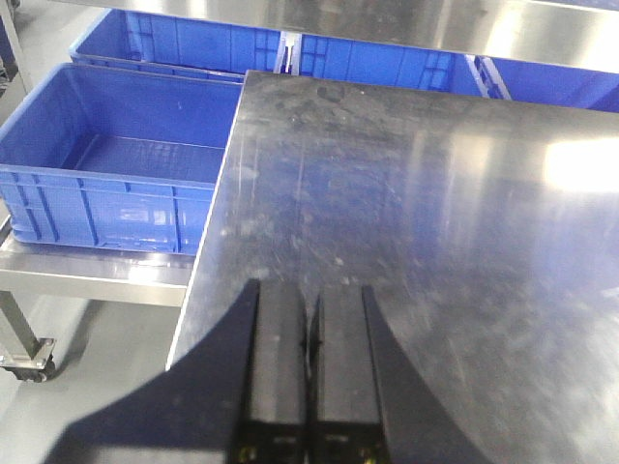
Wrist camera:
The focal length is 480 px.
**distance from camera to the spot at (111, 448)? Report lengths in mm. Number only.**
57

**Depth estimate for the spot at (221, 31), please. Report lengths in mm. Number only.**
1239

**What's the range from the camera to the spot at (578, 183)? Report lengths in mm. Number only.**
427

**What's the camera's distance to the spot at (247, 190)? Report lengths in mm. Number only.**
376

**Relative to the spot at (530, 265), how far back does the spot at (73, 99) sit? Report lengths in mm. Number only.**
634

**does the spot at (350, 251) sit further than 700 mm away from the lens**
No

**Please give distance of the spot at (247, 190) from the spot at (221, 31). Report lengths in mm. Number only.**
983

**Quick check: how far is the spot at (73, 99) from the spot at (530, 265)? Report lengths in mm. Number only.**
931

